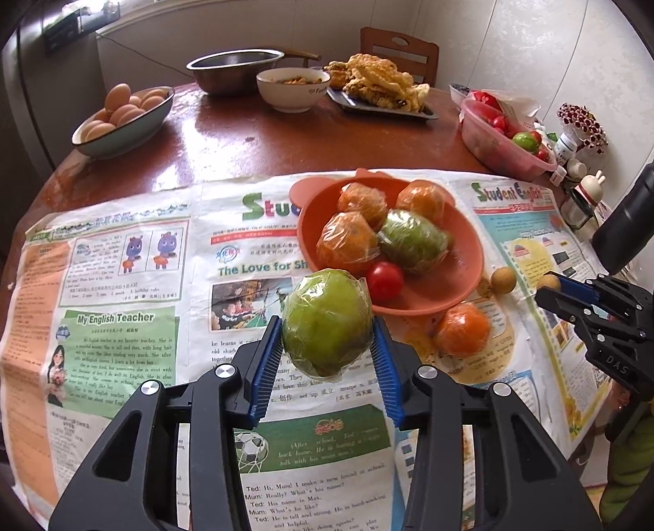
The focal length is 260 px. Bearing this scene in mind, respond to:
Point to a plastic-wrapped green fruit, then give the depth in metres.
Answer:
[327,321], 0.100 metres

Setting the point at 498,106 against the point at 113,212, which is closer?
the point at 113,212

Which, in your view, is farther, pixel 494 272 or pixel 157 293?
pixel 494 272

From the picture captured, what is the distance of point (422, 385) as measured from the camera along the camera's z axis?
7.4 centimetres

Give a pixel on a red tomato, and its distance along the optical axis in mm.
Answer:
(385,280), 167 mm

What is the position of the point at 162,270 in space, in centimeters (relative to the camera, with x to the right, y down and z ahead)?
(-13.0, 0.5, 17.4)

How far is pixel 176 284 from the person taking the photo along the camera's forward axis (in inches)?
6.73

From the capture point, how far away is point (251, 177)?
231 millimetres

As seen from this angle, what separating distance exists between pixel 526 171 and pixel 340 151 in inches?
11.76

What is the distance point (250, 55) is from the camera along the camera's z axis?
39.4 centimetres

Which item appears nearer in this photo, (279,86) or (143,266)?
(143,266)

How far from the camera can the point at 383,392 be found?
0.286ft

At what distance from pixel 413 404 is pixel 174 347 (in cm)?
15.1

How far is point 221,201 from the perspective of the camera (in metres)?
0.214

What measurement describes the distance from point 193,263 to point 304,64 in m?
1.140

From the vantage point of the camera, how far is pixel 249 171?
0.830ft

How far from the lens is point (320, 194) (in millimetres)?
204

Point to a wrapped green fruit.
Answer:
(413, 242)

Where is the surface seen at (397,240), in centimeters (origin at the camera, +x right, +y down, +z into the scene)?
(5.0, -1.8, 17.9)

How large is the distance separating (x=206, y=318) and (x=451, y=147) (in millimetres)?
420

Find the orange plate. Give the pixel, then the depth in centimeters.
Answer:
(463,262), 20.4 centimeters
